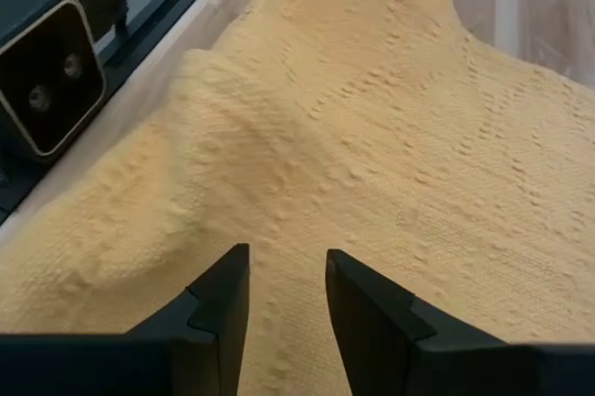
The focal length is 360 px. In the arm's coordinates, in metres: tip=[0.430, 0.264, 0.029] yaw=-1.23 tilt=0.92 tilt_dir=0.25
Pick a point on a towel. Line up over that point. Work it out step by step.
Towel: pixel (282, 235)
Where the gripper would land: (274, 285)
Offset right in the picture ≈ 0.003 m
Offset up in the picture ≈ 0.019 m
Picture right, in the arm's axes = (cos(yaw), sin(yaw)) = (cos(-1.23), sin(-1.23)) = (0.334, -0.942)
Picture up, in the arm's axes = (-sin(yaw), cos(yaw)) = (0.942, 0.334)
Move = offset right · picture right + offset up · picture up = 0.003 · (0.334, -0.942) + 0.019 · (0.942, 0.334) = (0.019, 0.004) m
Goal = tip + move = (0.430, 0.264) + (0.019, 0.004) = (0.449, 0.268) m
Length of the move = √(0.019² + 0.004²) = 0.019 m
Lined up before the move (within 0.02 m)? 0.019 < 0.02, so yes
